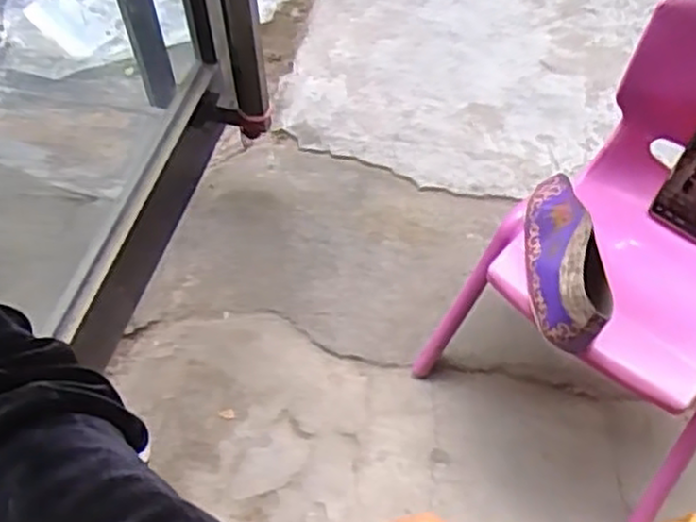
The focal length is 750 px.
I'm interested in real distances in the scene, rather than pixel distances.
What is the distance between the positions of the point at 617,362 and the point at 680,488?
266mm

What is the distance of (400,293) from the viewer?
3.633 ft

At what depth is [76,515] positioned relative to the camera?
251 mm

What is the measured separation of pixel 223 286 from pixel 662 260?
0.614 m

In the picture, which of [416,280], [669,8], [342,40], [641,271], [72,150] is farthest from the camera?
[342,40]

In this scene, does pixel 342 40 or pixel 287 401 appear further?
pixel 342 40

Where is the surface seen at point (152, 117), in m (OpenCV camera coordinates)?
(-0.338, -0.252, 1.318)

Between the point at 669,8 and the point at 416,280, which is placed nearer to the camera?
the point at 669,8

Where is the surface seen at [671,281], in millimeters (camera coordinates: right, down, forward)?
(366, 23, 823)

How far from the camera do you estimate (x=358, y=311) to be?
3.589 feet

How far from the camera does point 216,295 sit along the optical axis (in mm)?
1113

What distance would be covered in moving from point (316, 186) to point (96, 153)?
1.220ft

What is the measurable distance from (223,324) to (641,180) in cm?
60.2

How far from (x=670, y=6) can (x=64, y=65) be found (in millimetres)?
1053

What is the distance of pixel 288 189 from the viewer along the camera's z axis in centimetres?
123.4

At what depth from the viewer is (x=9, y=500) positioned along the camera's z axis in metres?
0.267

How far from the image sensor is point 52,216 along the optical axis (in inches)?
46.01

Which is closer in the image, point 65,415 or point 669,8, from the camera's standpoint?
point 65,415

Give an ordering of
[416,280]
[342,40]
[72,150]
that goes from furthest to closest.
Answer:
[342,40] → [72,150] → [416,280]

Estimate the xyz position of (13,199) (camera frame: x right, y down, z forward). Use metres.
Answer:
(-0.496, -0.094, 1.147)

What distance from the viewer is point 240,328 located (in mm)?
1078

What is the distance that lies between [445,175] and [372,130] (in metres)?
0.160

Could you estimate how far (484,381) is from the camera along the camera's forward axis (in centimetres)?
101.3
